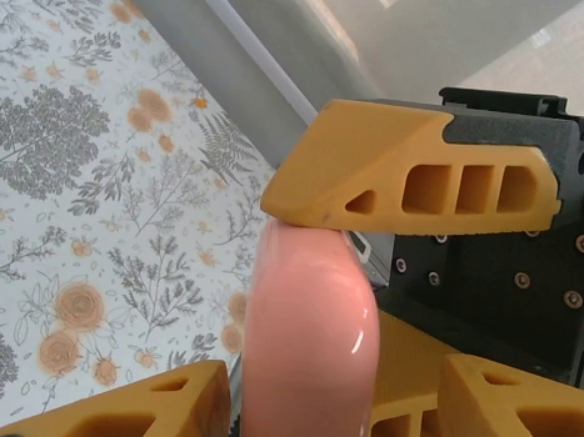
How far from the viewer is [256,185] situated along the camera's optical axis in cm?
68.2

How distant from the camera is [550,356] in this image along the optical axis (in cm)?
13.3

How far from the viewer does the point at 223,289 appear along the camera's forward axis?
536 millimetres

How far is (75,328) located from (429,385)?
1.127ft

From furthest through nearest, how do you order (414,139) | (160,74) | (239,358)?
(160,74) → (239,358) → (414,139)

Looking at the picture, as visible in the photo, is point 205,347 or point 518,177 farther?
point 205,347

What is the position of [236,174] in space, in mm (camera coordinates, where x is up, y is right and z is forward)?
(59, -72, 659)

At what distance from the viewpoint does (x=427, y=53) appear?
2.345 feet

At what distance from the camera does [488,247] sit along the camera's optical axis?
5.75 inches

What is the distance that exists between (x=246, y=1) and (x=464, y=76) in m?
0.349

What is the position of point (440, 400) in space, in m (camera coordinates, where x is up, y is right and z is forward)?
(-0.036, 0.029, 0.096)

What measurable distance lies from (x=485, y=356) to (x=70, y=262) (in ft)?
1.205

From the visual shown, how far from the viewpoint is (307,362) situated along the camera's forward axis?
2.68 inches

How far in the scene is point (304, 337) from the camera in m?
0.068

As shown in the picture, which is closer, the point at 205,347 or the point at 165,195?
the point at 205,347

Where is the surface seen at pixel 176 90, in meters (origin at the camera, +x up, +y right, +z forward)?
(0.168, -0.149, 0.647)

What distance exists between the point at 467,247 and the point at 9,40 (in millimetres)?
496

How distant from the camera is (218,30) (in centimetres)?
77.0

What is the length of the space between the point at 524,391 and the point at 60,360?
0.370 metres

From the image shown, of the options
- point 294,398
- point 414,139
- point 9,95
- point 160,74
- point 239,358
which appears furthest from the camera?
point 160,74

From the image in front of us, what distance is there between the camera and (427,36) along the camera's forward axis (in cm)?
70.2

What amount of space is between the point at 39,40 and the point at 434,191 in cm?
53.0

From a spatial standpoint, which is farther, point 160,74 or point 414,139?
point 160,74
